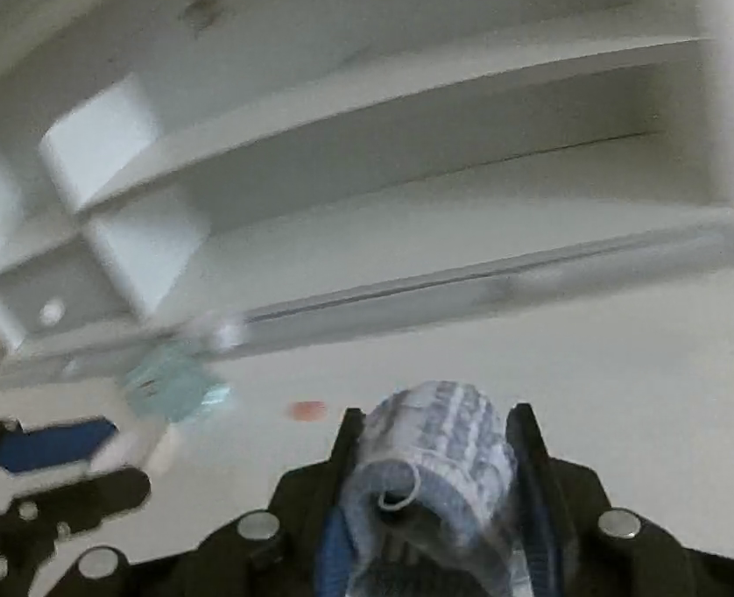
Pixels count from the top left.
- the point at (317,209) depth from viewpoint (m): 0.521
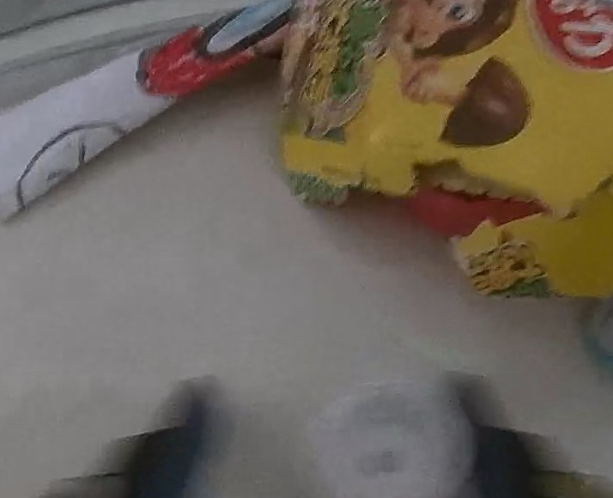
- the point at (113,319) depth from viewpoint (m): 0.145
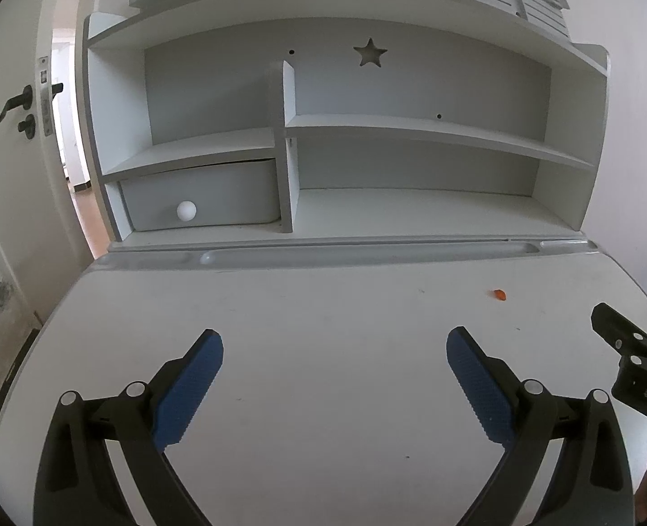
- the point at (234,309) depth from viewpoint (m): 0.225
